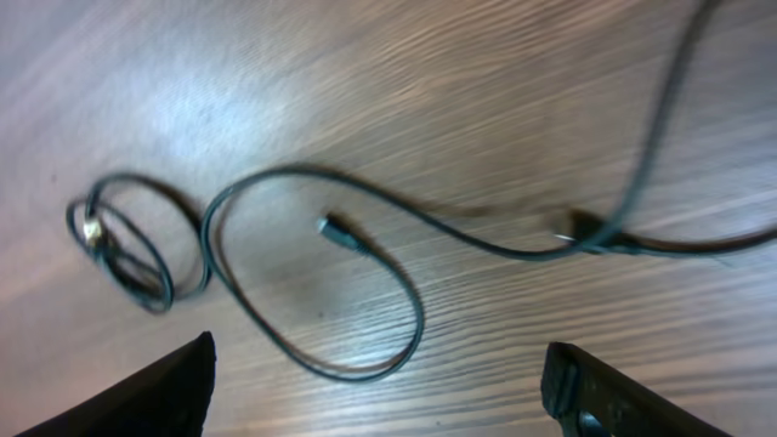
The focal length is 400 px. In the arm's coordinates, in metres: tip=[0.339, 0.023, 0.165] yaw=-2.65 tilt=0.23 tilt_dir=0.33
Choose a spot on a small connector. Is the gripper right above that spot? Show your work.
Small connector: at (335, 231)
Going straight down, the gripper lands at: (449, 169)
Offset right in the picture ≈ -0.079 m
Offset up in the picture ≈ -0.052 m
Picture right, in the arm's axes = (cos(yaw), sin(yaw)) = (cos(-2.65), sin(-2.65)) = (-0.882, -0.472)
Picture up, in the arm's axes = (-sin(yaw), cos(yaw)) = (0.472, -0.882)
Move = offset right × picture right + offset up × picture up = -0.079 × (-0.882, -0.472) + (-0.052) × (0.472, -0.882) = (0.045, 0.083) m
Target = tip + move = (0.339, 0.023) + (0.045, 0.083) = (0.384, 0.106) m
Length of the move = √(0.045² + 0.083²) = 0.094 m
Lined up (within 0.02 m)? 0.094 ≥ 0.02, so no
